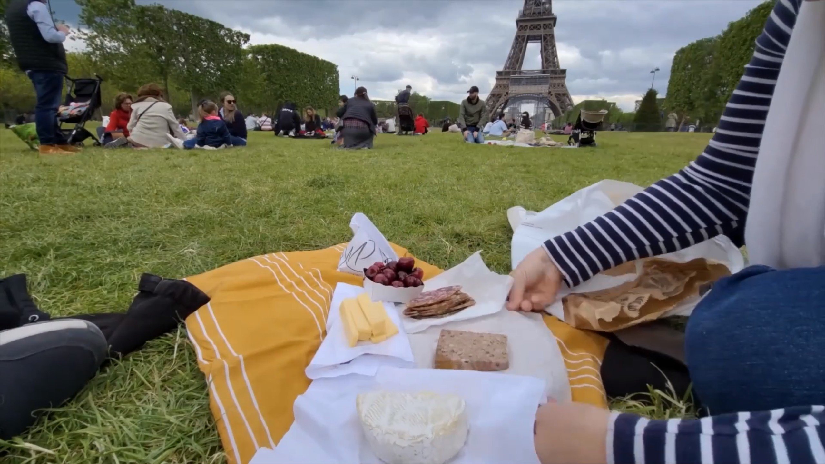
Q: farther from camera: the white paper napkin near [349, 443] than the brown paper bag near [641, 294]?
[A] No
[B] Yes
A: A
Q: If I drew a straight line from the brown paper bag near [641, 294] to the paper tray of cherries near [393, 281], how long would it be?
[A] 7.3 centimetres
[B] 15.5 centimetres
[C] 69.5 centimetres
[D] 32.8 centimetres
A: D
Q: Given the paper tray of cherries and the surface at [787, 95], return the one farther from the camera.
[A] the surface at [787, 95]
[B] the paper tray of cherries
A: B
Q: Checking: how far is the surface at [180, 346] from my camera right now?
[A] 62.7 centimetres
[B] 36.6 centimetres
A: A
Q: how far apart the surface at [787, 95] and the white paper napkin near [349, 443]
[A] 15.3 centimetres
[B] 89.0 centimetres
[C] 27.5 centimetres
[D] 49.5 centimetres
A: D
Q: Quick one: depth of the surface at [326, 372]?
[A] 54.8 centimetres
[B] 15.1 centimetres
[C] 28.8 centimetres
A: A
